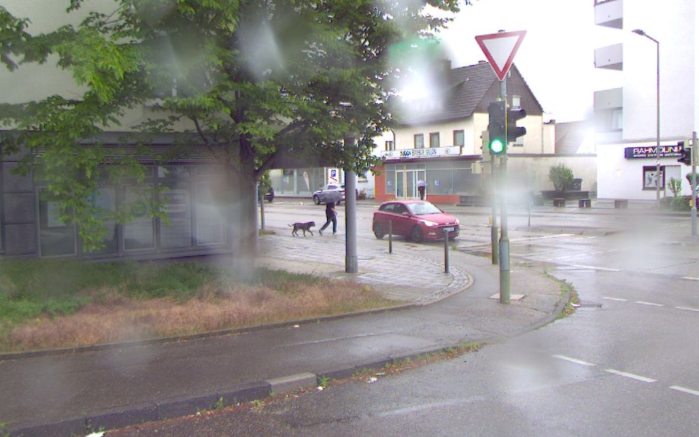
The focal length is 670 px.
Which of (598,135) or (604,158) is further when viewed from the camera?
(598,135)

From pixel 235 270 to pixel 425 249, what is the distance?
419 inches

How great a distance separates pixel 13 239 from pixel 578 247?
1525 centimetres

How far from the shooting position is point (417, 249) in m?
19.6

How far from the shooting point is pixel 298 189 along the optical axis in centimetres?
6631

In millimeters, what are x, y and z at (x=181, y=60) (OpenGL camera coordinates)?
(-1835, 1665, -7213)

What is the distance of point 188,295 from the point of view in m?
8.11

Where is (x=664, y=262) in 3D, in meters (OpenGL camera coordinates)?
(7.52, -1.01, -16.41)

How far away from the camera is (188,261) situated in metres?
11.8

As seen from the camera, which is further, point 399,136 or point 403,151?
point 399,136

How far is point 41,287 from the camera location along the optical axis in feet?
26.1

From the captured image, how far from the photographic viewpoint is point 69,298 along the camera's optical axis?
279 inches

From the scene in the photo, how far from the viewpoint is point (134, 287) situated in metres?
8.62

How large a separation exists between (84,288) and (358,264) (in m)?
8.25

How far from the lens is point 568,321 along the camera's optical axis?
9.34 metres

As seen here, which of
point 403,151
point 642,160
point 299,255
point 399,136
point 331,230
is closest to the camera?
point 299,255

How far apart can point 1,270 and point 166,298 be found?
2978 mm

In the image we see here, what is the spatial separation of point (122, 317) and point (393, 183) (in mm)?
49230

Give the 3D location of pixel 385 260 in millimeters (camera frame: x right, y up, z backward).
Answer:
(874, -983, -16430)

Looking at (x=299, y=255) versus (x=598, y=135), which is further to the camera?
(x=598, y=135)

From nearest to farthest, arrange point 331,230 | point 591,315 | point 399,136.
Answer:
point 591,315
point 331,230
point 399,136

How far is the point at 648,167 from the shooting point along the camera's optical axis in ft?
131

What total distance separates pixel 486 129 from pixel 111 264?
20.5 feet
